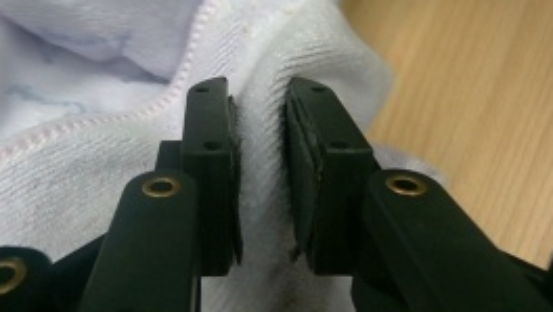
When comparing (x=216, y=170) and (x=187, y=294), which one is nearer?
(x=187, y=294)

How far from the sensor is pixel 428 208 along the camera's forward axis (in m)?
0.07

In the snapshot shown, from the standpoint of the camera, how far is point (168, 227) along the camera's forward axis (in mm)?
66

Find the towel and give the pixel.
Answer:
[126, 30]

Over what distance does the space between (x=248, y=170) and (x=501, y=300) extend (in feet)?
0.19

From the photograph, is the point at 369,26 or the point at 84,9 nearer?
the point at 84,9

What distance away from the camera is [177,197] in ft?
0.24

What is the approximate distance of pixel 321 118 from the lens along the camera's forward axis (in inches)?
3.66

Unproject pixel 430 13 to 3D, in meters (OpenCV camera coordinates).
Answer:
(0.071, -0.066, 0.216)

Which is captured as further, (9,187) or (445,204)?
(9,187)

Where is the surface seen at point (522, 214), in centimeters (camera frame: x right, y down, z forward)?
(8.6, 2.0, 17.3)

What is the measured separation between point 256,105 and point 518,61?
140mm

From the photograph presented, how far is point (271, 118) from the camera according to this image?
11.2 cm

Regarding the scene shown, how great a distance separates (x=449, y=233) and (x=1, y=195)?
0.312ft

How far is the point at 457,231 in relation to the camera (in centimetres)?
6.9

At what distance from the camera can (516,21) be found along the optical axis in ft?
0.69

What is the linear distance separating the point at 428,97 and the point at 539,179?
50mm

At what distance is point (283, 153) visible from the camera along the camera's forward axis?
110mm
